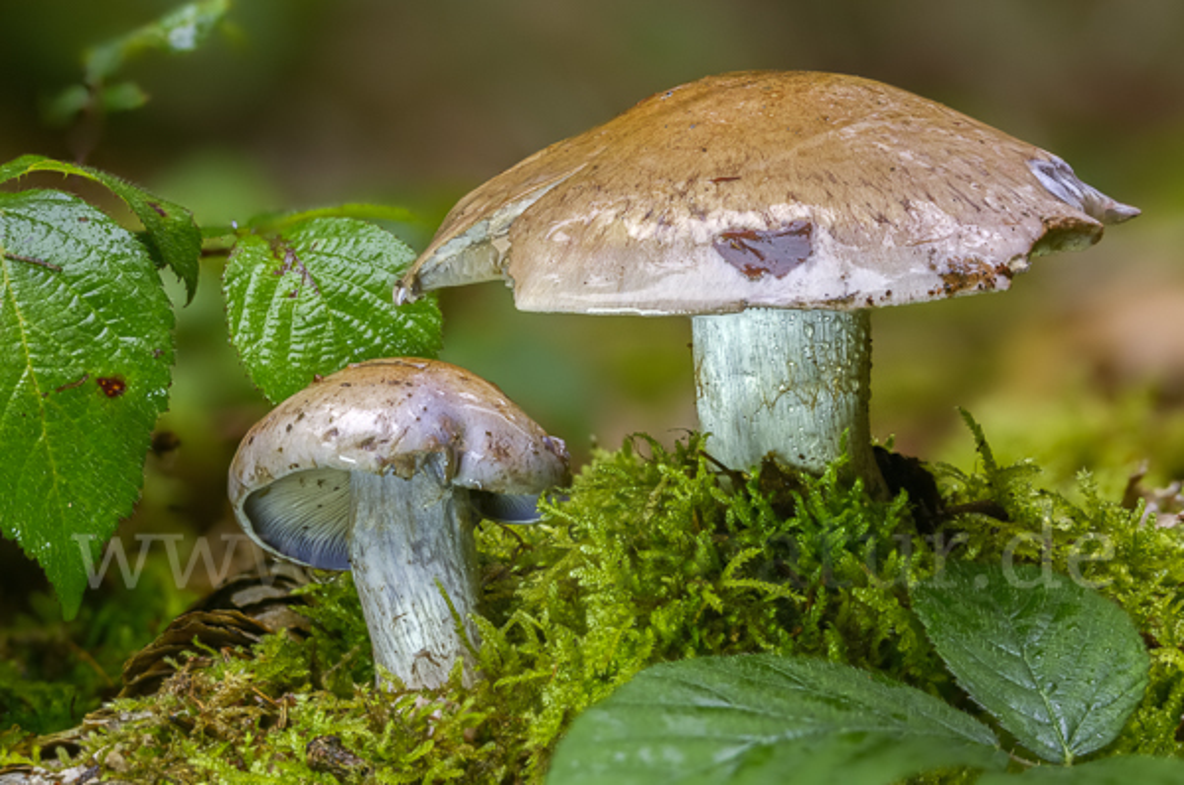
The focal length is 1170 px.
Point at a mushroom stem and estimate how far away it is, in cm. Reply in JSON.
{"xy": [411, 574], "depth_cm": 18.4}
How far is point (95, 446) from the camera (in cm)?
16.8
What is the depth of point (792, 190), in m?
0.15
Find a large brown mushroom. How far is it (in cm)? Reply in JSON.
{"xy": [770, 239], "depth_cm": 14.5}
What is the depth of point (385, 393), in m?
0.17
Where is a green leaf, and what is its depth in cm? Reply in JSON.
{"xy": [1036, 653], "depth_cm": 14.2}
